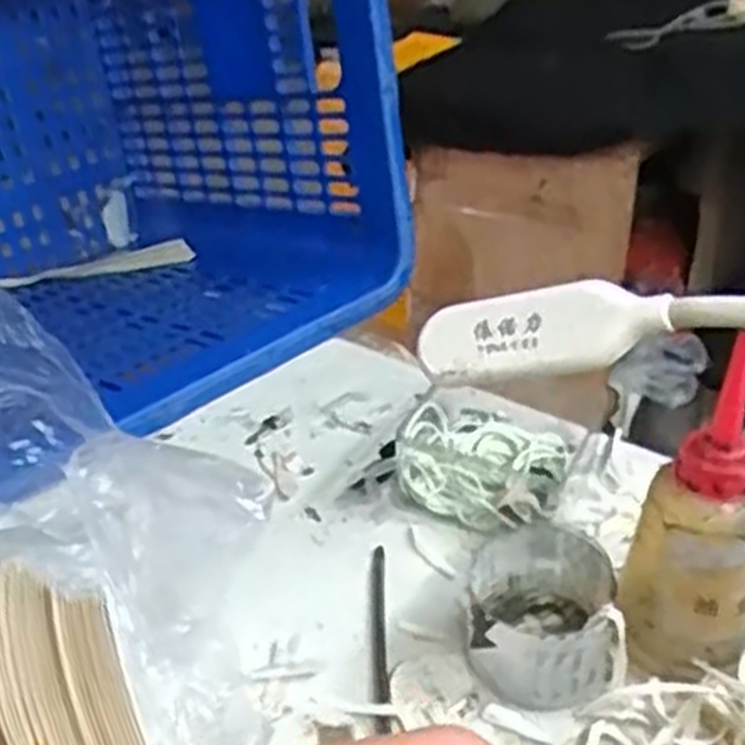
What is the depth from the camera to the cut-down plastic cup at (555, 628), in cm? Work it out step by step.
Edge pixels: (546, 520), (546, 711)
Physical size parallel to the image plane ≈ 9.1 cm
Apparent size = 711 - 520 = 191 px
Focal length ≈ 1010 px
Distance from the camera = focal length · physical size / apparent size = 1010 · 9.1 / 191 = 48.1 cm
